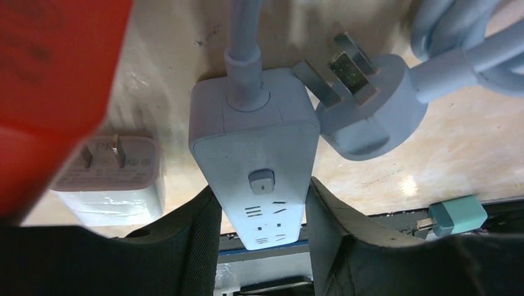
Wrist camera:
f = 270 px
Left or right: where is the white charger located at (106, 186) relative to the jaws? Answer: left
what is distance of the white charger located at (106, 186) to the camera
Use mm. Answer: approx. 106 mm
